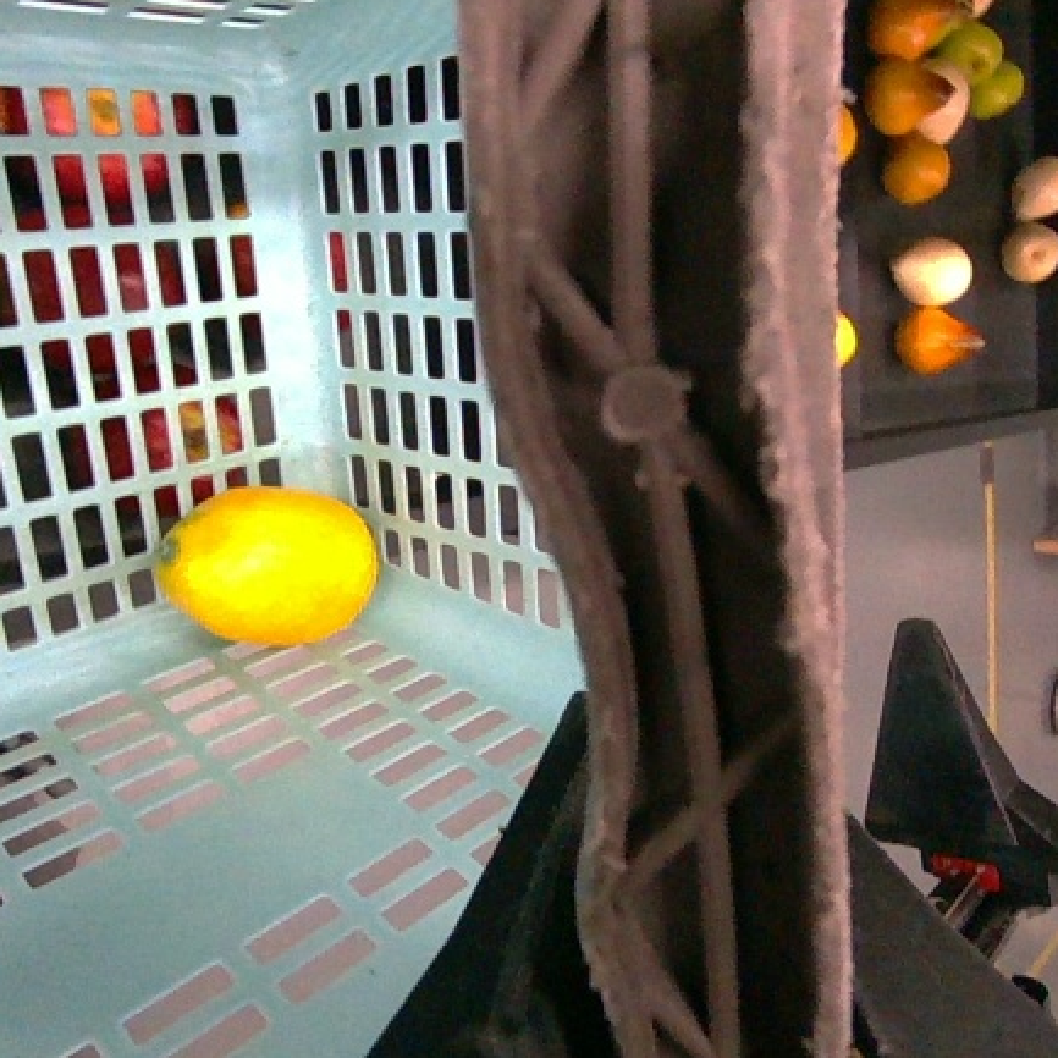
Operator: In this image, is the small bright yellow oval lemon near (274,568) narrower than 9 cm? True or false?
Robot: True
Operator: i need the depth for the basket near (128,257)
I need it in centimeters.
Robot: 32 cm
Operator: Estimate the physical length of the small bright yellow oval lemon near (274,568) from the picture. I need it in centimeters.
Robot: 7 cm
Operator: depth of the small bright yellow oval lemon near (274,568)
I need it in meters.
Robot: 0.33 m
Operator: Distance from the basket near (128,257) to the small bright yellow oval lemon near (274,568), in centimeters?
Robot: 11 cm
